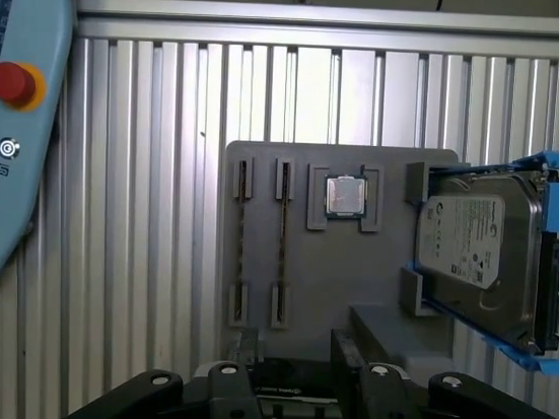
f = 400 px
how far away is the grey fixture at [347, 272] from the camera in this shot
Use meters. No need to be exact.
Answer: Roughly 0.36 m.
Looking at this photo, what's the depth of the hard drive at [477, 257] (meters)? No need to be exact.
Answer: It's about 0.26 m away.
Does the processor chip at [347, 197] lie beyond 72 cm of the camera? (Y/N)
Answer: N.
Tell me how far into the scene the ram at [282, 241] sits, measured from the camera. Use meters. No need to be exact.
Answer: Close to 0.35 m.
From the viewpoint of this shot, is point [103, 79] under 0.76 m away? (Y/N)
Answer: Y.
